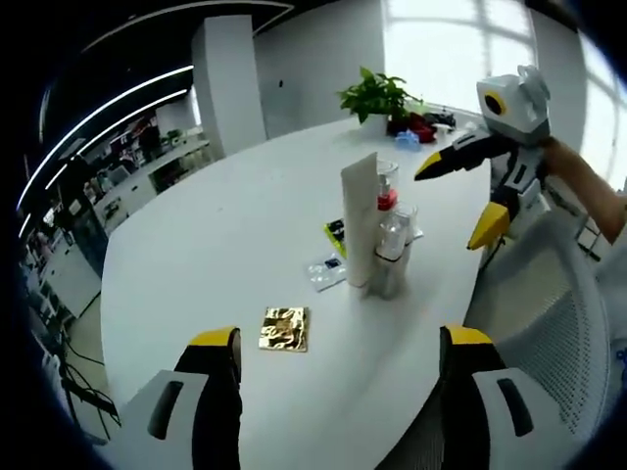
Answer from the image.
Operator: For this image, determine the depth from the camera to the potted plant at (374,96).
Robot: Roughly 79.9 cm.
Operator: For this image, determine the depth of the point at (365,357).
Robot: Roughly 21.5 cm.
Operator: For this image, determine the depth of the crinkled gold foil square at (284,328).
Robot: Roughly 25.1 cm.
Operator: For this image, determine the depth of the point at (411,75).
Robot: Roughly 151.0 cm.
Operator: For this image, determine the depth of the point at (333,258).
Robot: Roughly 34.2 cm.
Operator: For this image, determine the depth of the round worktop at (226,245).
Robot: Roughly 39.1 cm.
